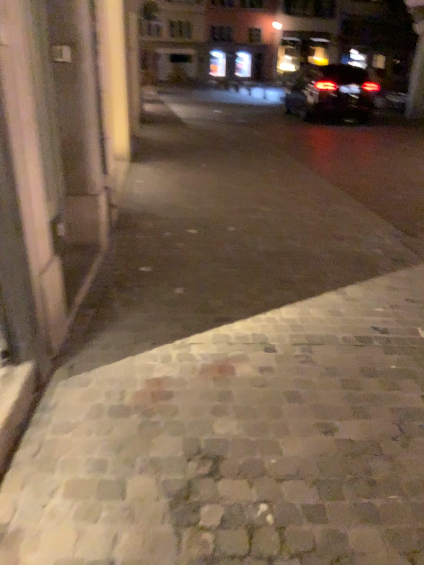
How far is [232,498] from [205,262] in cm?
218

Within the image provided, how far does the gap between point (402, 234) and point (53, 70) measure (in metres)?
3.29

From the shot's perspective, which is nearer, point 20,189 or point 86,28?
point 20,189

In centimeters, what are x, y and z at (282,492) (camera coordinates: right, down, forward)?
(25, 75, 164)

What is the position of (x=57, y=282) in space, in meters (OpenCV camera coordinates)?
(-0.79, 0.03, 2.44)

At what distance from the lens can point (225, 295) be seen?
3.08 meters

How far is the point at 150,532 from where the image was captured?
4.84 feet

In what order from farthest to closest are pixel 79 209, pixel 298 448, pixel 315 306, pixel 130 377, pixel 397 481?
pixel 79 209, pixel 315 306, pixel 130 377, pixel 298 448, pixel 397 481

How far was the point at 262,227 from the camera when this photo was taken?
4.49 metres

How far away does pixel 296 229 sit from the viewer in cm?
447

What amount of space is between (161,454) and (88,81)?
8.38 ft

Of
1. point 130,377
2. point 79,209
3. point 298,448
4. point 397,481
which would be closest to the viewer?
point 397,481

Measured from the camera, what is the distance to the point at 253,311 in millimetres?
2893

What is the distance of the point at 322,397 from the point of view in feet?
7.02

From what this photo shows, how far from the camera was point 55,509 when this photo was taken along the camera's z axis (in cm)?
153

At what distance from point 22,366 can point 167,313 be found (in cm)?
99

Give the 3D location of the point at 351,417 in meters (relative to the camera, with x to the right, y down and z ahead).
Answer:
(0.60, 0.60, 2.03)

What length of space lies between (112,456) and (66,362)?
698 millimetres

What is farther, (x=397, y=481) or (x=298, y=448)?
(x=298, y=448)

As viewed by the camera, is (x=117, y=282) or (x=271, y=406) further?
(x=117, y=282)

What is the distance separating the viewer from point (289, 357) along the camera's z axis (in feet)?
7.97

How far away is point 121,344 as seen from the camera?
8.16 feet

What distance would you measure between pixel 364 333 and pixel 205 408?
3.75ft
